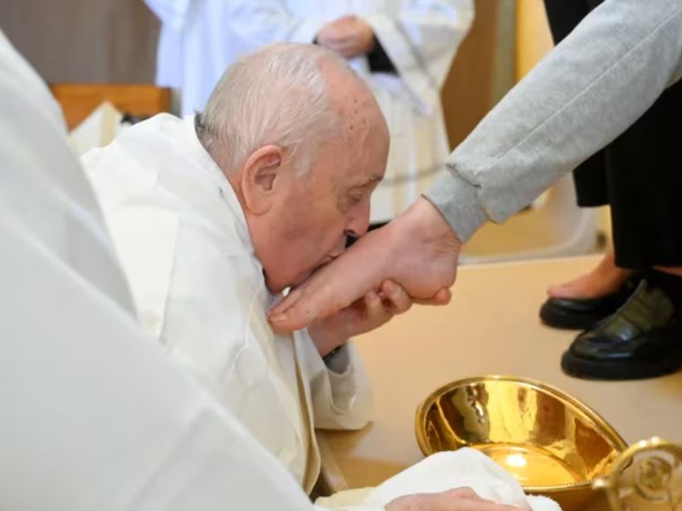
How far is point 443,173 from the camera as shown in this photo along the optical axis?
112cm

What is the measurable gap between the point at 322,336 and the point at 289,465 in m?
0.24

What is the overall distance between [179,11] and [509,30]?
999mm

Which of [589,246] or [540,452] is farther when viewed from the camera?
[589,246]

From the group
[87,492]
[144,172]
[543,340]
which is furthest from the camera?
[543,340]

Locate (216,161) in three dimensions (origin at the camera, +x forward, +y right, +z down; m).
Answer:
(0.94, -0.12, -0.09)

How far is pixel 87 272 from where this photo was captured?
0.46 m

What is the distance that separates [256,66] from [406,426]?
1.58ft

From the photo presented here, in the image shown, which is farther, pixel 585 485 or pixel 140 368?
pixel 585 485

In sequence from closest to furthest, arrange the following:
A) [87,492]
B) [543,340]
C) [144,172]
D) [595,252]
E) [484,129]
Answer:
[87,492]
[144,172]
[484,129]
[543,340]
[595,252]

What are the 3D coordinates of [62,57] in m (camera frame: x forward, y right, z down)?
(3.15, -0.86, -0.61)

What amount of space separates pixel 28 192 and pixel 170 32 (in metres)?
2.23

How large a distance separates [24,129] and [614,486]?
0.42 metres

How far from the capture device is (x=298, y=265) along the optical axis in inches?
38.0

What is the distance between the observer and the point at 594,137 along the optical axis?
1.08 metres

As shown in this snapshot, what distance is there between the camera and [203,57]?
7.84 ft

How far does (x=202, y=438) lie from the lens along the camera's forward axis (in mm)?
461

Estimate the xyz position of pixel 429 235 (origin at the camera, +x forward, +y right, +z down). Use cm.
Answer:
(108, 9, -2)

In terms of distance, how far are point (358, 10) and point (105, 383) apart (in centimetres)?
187

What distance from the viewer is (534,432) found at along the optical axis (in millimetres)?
1126

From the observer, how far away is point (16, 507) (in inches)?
17.4

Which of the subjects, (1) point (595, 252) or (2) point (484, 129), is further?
(1) point (595, 252)

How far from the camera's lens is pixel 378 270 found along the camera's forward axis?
1030 millimetres
